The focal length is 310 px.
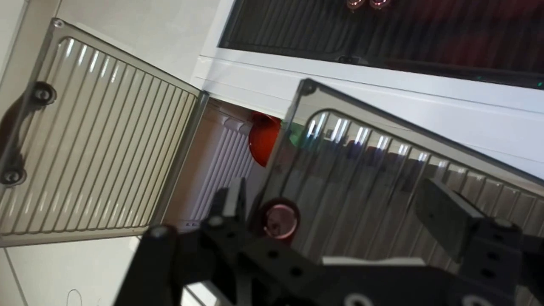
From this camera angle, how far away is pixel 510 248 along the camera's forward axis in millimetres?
97

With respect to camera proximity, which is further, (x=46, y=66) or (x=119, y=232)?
(x=119, y=232)

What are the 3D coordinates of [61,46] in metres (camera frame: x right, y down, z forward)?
(-0.197, -0.101, 0.292)

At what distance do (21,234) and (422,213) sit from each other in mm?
356

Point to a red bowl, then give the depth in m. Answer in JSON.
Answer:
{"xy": [263, 137], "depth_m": 0.534}

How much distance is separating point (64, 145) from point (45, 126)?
2.6 centimetres

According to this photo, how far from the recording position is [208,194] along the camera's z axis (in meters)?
0.52

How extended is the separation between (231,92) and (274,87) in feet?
0.22

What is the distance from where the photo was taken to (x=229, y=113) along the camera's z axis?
1.614 feet

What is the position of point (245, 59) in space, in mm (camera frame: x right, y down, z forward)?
(-33, -119, 390)

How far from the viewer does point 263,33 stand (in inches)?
15.08

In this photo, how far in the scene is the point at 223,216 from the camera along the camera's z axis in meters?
0.12

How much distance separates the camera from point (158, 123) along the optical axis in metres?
0.39

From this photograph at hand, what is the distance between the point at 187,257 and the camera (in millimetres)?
107

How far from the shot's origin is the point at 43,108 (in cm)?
29.6

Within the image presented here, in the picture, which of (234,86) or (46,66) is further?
(234,86)

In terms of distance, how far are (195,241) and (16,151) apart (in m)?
0.27
